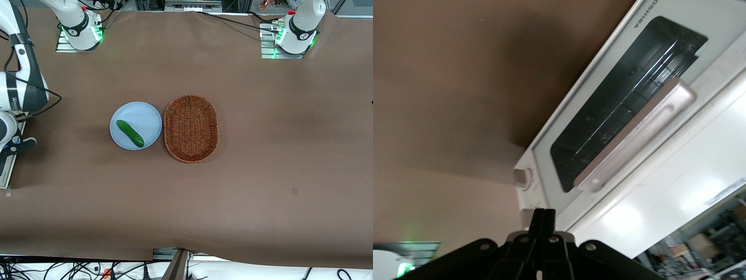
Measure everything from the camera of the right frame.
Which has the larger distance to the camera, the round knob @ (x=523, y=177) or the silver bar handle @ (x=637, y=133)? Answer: the round knob
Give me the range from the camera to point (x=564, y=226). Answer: 26.2 cm
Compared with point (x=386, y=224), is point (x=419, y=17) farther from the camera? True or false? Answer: false
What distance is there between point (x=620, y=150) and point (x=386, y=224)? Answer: 51.3 cm
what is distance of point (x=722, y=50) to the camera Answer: 18.2 cm
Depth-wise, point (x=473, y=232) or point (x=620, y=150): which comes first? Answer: point (x=620, y=150)
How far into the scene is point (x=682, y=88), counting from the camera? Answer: 17.6 cm
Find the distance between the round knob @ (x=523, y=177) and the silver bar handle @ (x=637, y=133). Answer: 22.1 cm
